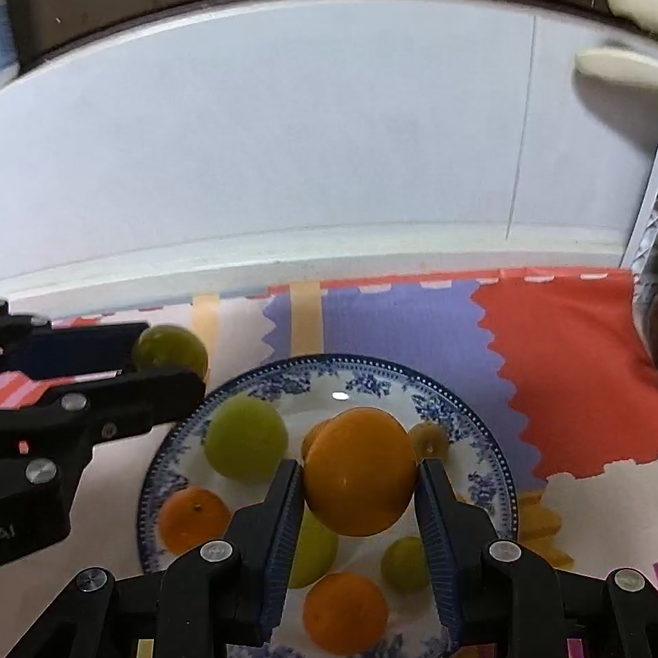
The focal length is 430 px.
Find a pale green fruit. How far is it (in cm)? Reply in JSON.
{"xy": [245, 437], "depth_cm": 22.4}
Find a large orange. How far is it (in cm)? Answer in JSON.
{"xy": [358, 480], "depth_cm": 10.8}
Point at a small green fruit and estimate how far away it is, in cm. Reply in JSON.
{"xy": [404, 561], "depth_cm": 18.9}
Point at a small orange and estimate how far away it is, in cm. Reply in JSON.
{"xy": [195, 519], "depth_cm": 19.5}
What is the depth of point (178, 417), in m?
0.13
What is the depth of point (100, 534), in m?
0.22
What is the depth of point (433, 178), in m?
0.31
